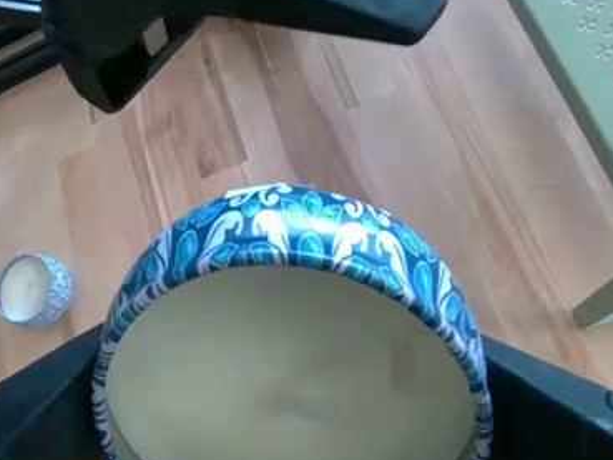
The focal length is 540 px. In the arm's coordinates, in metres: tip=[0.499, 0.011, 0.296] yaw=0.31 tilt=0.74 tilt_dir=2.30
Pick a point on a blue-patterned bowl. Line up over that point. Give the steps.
Blue-patterned bowl: pixel (296, 417)
Spot straight below the gripper: (290, 343)
Gap right in the image ~ 0.004 m
Gap up in the image ~ -0.015 m
Image right, in the arm's axes = (cos(yaw), sin(yaw)) = (cos(0.31), sin(0.31)) = (0.952, 0.305)
Image up, in the arm's axes = (-sin(yaw), cos(yaw)) = (-0.305, 0.952)
Move = gap right * image right + gap up * image up = 0.004 * (0.952, 0.305) + (-0.015) * (-0.305, 0.952) = (0.008, -0.013) m
Target = tip + move = (0.499, 0.011) + (0.008, -0.013) = (0.507, -0.002) m
Length of the move = sqrt(0.008**2 + (-0.013)**2) = 0.015 m
Lined up to begin with (within 0.02 m)? 0.015 < 0.02, so yes
